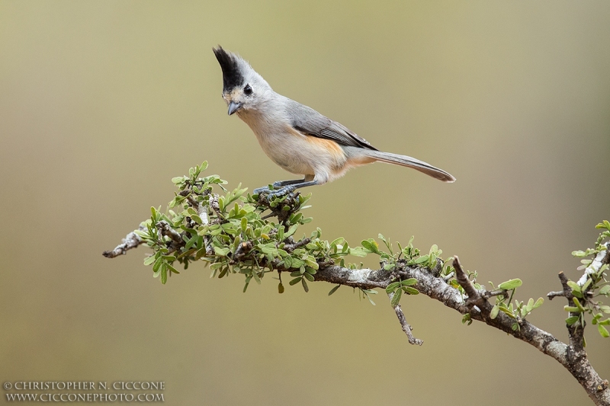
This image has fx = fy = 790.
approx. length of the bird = 0.152 metres
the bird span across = 0.054 metres
